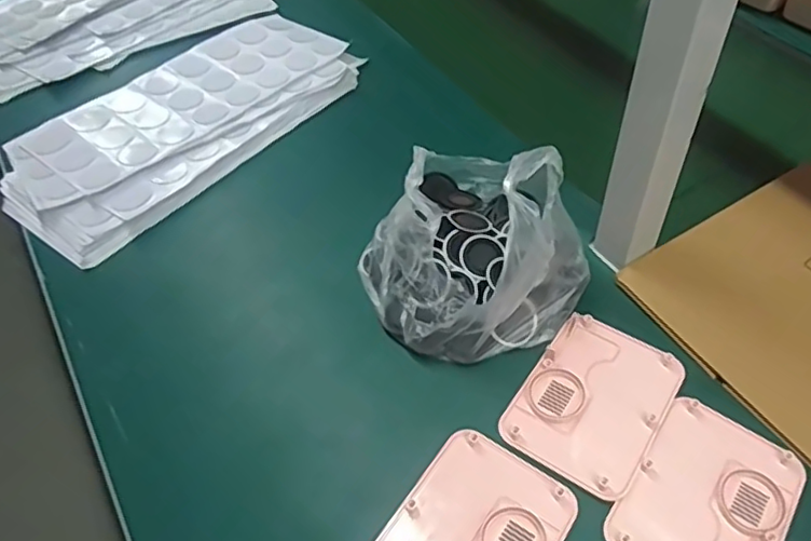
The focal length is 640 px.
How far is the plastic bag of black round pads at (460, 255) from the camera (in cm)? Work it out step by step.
Endpoints: (358, 265), (589, 265)
Real span ≈ 18.2 cm
Span in pixels = 589 - 358 = 231 px
Depth = focal length * real span / span in pixels = 640 * 18.2 / 231 = 50.4 cm
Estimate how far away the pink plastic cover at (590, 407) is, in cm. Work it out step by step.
Endpoints: (635, 338), (556, 473)
Real span ≈ 11.3 cm
Span in pixels = sqrt((635 - 556)^2 + (473 - 338)^2) = 156 px
Depth = focal length * real span / span in pixels = 640 * 11.3 / 156 = 46.4 cm
